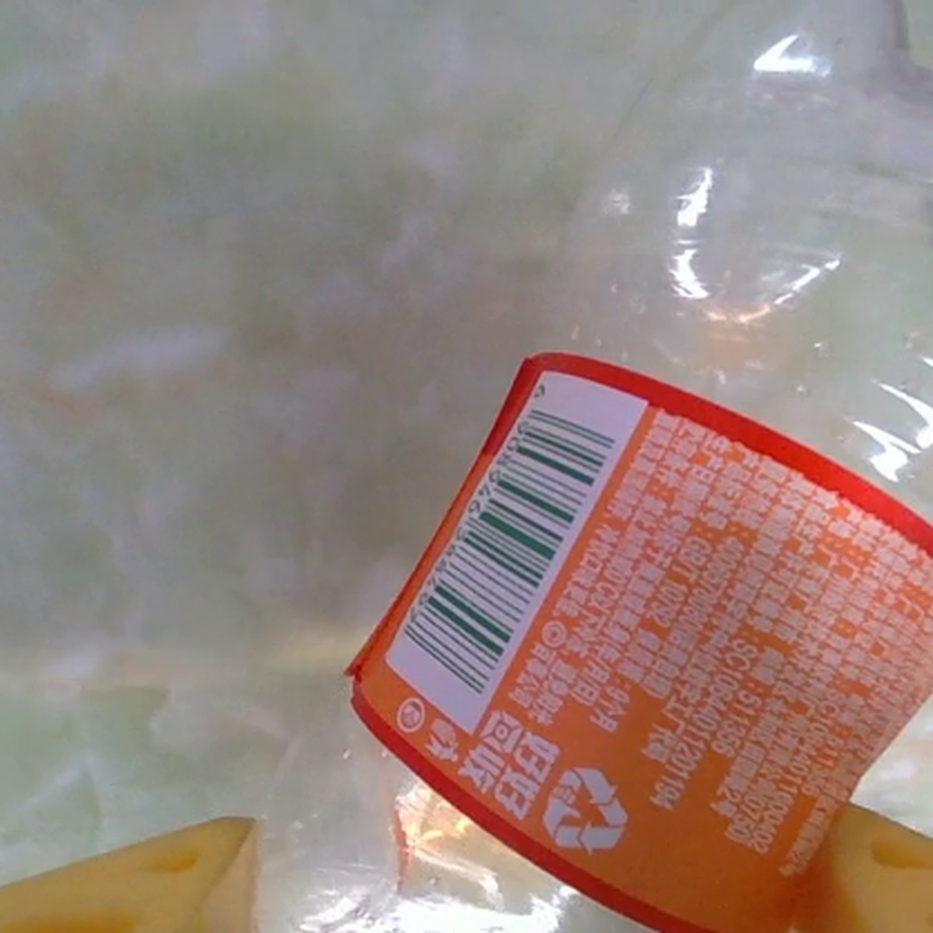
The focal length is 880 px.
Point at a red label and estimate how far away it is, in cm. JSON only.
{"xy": [664, 630], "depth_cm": 7.9}
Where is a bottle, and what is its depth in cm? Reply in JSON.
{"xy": [525, 902], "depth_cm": 8.8}
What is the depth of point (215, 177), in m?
0.160
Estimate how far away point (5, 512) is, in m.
0.156
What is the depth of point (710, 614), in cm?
7.8
